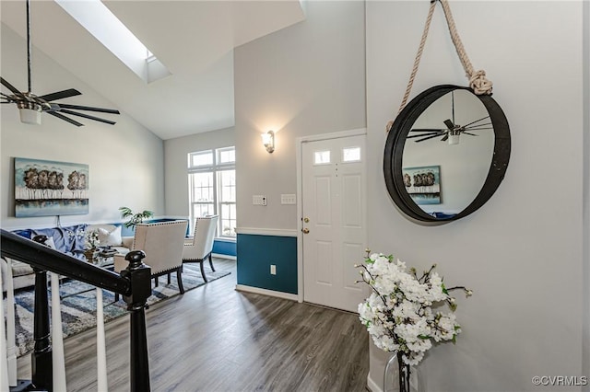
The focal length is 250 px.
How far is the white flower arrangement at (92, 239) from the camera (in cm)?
326.7
